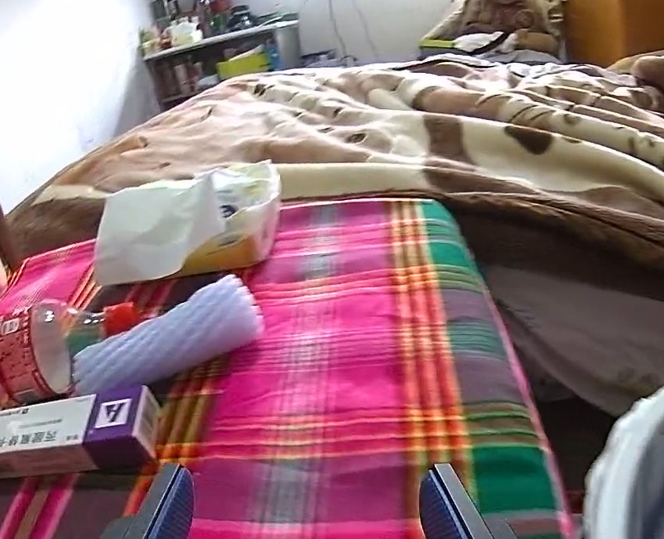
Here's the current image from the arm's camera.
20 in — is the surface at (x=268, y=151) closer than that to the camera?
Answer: No
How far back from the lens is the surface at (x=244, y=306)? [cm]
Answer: It's about 26.6 cm away.
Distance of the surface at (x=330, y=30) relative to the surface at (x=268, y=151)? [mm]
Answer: Around 1960 mm.
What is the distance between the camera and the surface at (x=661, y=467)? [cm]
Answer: About 20.6 cm.
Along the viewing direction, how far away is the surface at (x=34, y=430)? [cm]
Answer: Close to 21.1 cm.
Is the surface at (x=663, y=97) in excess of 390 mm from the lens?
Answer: Yes
